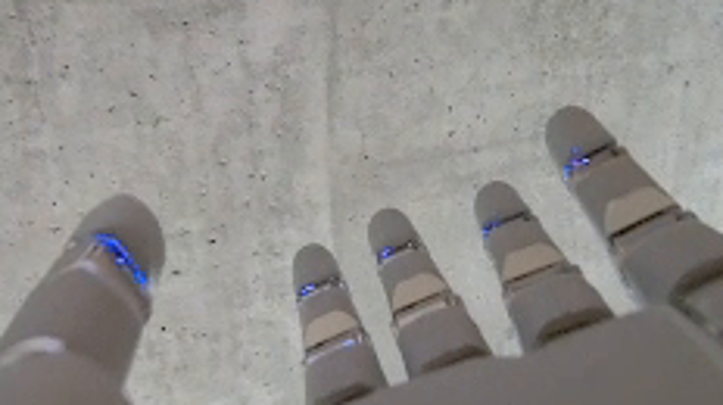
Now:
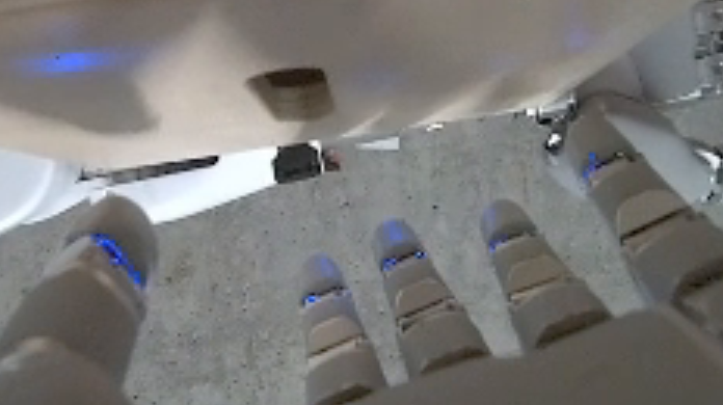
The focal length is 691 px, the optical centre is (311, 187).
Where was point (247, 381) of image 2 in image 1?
[15, 34]
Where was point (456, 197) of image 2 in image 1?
out of view
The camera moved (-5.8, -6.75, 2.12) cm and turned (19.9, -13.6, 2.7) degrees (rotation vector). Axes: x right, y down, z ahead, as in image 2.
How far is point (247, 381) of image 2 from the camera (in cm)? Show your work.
In image 1: (15, 34)
Lens distortion: small, but non-square pixels can throw off triangulation
Depth ≈ 76.1 cm
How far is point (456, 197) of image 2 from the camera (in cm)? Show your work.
In image 1: out of view, so can't triangulate
Depth ≈ 83.9 cm
